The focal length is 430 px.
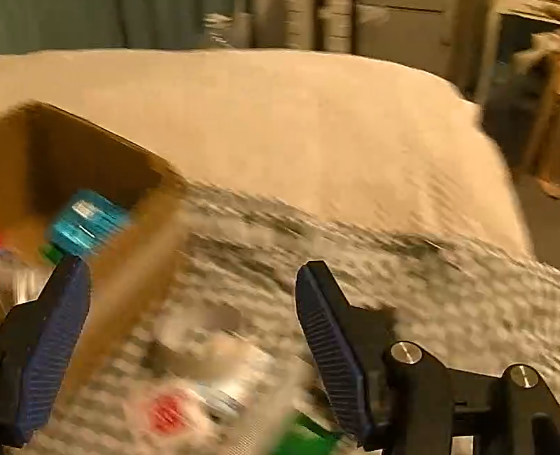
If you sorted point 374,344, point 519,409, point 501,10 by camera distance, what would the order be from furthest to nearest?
point 501,10 → point 374,344 → point 519,409

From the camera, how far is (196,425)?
33.8 cm

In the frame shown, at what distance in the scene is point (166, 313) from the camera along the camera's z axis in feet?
1.388

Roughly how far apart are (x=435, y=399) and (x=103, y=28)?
8.633 feet

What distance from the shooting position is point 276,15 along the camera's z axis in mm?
2103

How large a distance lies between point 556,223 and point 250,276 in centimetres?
150.4

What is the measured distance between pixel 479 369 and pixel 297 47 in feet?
5.675

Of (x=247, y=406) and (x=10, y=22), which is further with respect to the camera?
(x=10, y=22)

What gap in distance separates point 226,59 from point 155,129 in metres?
0.212

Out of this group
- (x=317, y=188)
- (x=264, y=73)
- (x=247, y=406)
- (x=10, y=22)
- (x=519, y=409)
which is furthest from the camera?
(x=10, y=22)

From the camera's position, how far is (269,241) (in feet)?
1.540

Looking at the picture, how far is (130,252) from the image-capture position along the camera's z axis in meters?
0.315

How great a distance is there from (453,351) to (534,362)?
88mm

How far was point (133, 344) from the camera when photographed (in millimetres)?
393

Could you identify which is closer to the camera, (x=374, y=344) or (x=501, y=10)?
(x=374, y=344)

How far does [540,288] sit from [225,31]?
173.0cm

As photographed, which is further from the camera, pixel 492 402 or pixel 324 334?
pixel 324 334

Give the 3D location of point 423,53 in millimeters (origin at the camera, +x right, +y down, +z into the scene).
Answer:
(698, -765, 1818)

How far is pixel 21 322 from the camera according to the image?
8.2 centimetres

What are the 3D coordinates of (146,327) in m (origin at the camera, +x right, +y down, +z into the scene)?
(-0.128, 0.103, 0.410)

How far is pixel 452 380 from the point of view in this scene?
8.3 cm

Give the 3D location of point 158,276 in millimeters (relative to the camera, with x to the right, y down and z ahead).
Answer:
(-106, 45, 374)

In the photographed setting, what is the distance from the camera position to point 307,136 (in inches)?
22.01
